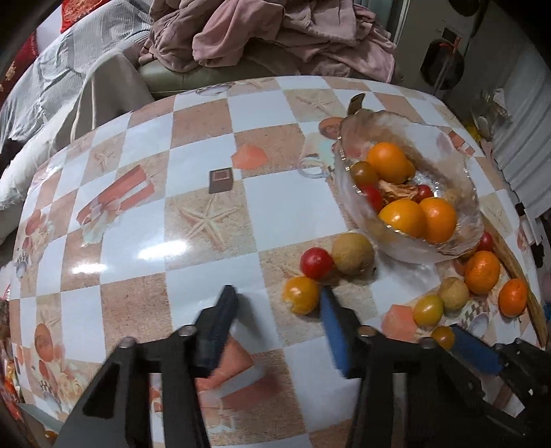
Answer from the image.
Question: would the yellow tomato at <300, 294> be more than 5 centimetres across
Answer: No.

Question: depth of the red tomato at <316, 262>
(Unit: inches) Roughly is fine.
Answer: 5 inches.

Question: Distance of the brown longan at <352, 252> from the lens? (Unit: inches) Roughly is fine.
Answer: 5 inches.

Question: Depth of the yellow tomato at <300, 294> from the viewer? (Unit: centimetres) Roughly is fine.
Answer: 11 centimetres.

